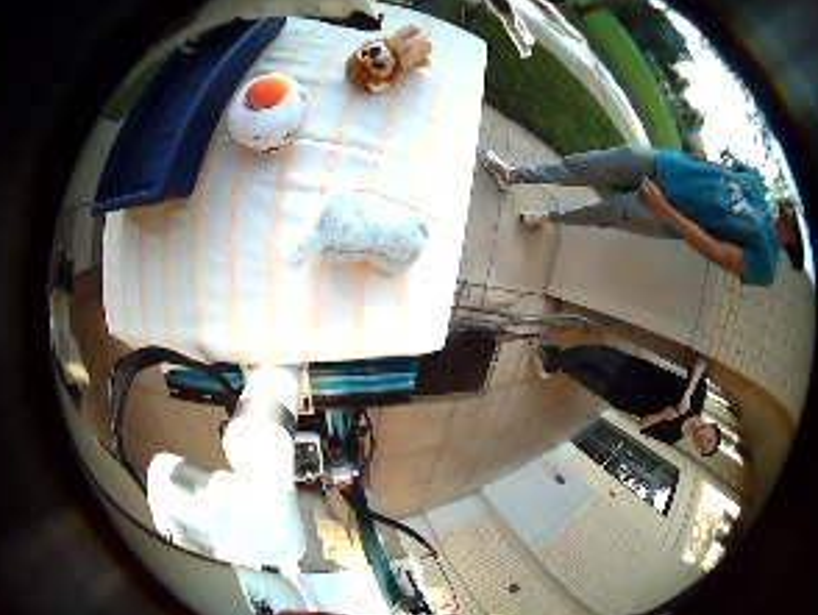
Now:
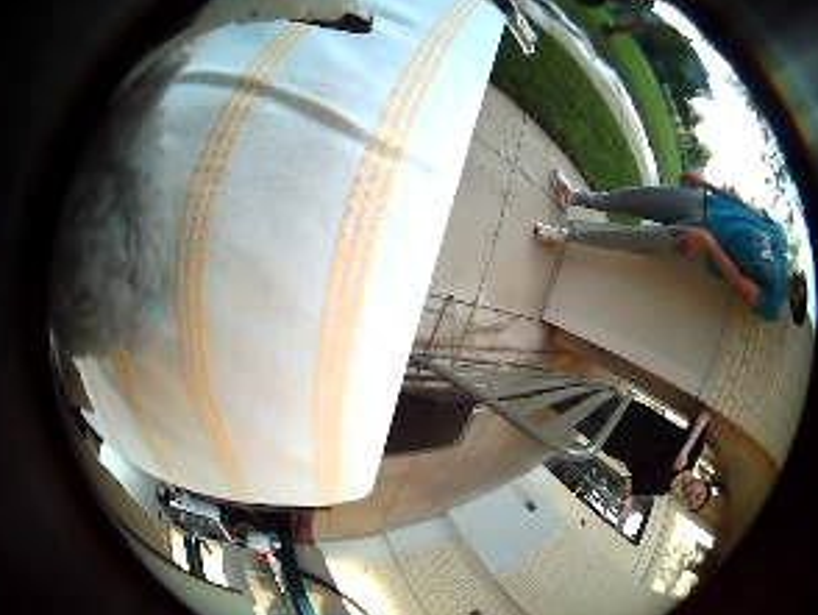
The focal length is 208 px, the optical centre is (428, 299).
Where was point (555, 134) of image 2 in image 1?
[538, 131]
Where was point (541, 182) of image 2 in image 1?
hidden
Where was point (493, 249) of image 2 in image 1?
[496, 239]
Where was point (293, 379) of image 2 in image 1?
[429, 282]
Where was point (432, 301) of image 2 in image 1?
[452, 286]
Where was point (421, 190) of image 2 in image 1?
[457, 232]
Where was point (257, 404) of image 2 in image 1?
[418, 291]
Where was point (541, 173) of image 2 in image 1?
hidden
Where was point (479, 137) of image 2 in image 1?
[474, 150]
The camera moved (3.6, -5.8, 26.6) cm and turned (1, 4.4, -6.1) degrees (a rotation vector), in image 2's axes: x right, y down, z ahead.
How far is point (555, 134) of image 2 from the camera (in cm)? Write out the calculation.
In image 1: (538, 131)
Lens distortion: too large to triangulate
Depth ≈ 103.4 cm
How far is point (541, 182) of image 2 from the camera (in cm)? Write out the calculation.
In image 1: hidden, so can't triangulate
Depth ≈ 107.8 cm
